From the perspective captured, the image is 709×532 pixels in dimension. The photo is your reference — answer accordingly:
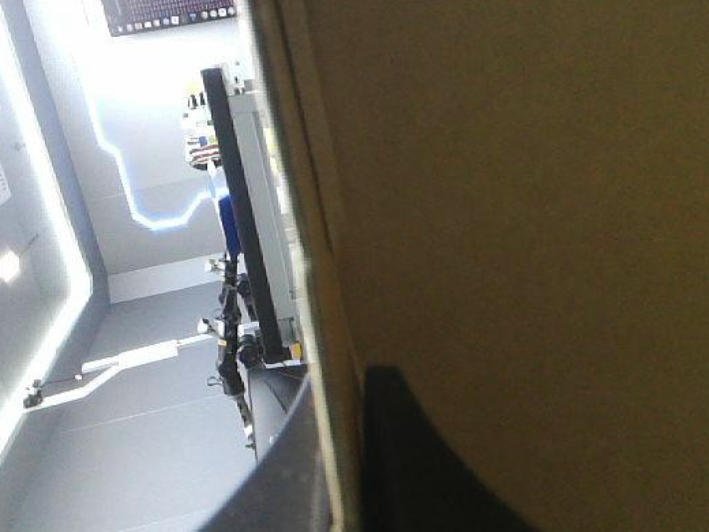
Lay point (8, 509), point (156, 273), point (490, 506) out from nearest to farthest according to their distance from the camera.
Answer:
point (490, 506) → point (8, 509) → point (156, 273)

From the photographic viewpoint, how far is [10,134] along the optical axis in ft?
12.39

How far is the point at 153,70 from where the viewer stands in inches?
168.40

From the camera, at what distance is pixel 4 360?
3.41m

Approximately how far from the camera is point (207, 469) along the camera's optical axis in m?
3.32

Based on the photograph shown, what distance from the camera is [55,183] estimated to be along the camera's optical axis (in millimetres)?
4062

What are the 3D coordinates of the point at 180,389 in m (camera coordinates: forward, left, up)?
(3.827, 0.978, -0.694)

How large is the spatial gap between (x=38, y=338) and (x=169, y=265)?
108.6 cm

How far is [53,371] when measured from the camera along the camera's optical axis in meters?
3.79

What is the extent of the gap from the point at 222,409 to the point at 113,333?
1083 mm

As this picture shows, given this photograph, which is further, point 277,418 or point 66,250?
point 66,250

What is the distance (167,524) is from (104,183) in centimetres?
232.6

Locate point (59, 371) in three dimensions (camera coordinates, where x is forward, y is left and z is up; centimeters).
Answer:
(384.3, 166.3, -59.4)

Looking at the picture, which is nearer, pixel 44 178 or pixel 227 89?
pixel 227 89

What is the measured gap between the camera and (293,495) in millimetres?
78

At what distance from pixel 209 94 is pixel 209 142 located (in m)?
0.91

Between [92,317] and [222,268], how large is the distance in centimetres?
248.0

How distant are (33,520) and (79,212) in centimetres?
197.1

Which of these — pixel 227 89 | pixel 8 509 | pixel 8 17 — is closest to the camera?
pixel 227 89

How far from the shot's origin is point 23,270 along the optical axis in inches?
146.25

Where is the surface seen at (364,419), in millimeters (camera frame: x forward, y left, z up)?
(104, -2, -23)

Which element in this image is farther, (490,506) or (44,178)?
(44,178)

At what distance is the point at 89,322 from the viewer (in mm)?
4251
